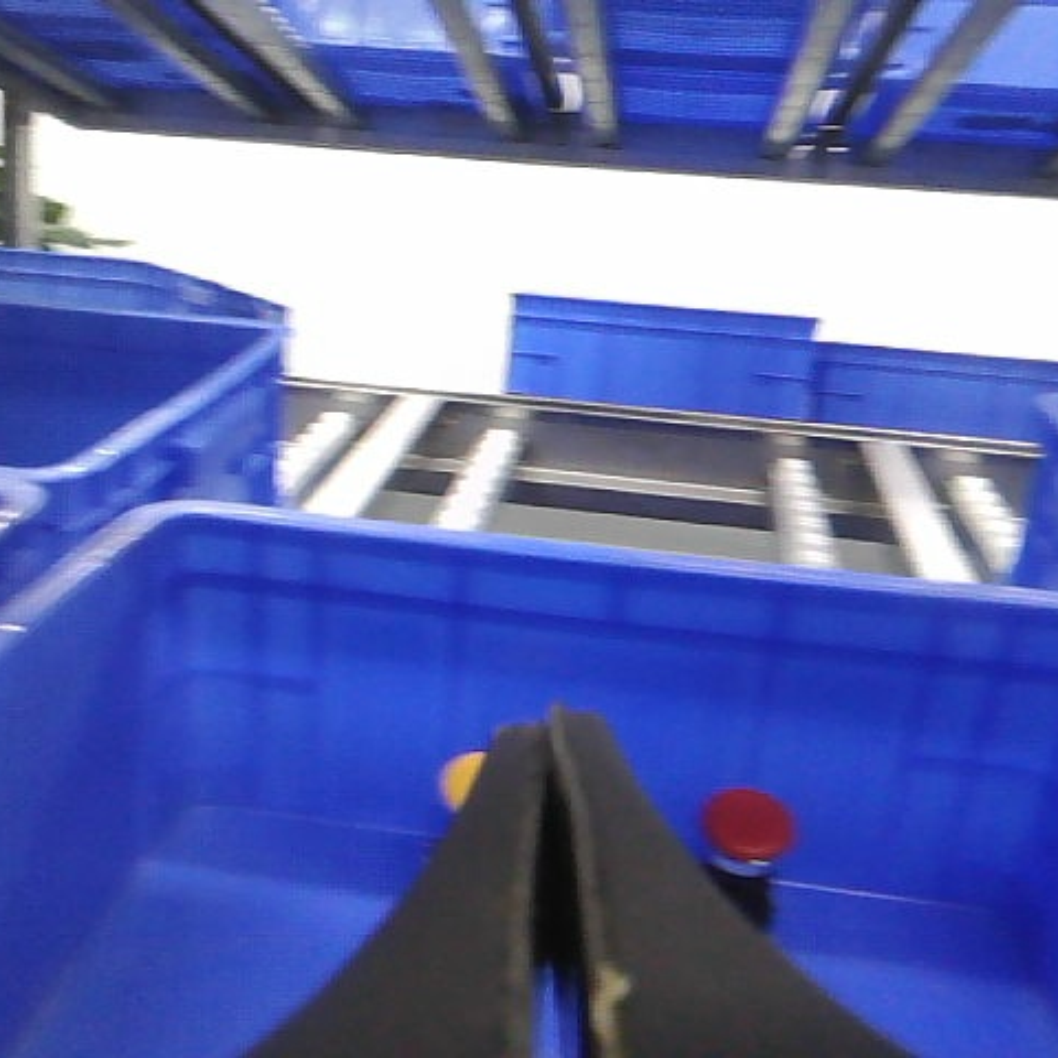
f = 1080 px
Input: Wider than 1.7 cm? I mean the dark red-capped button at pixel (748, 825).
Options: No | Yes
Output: Yes
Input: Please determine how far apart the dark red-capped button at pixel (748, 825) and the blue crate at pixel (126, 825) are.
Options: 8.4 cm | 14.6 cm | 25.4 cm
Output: 25.4 cm
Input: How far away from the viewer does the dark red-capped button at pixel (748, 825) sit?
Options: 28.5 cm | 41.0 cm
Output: 41.0 cm
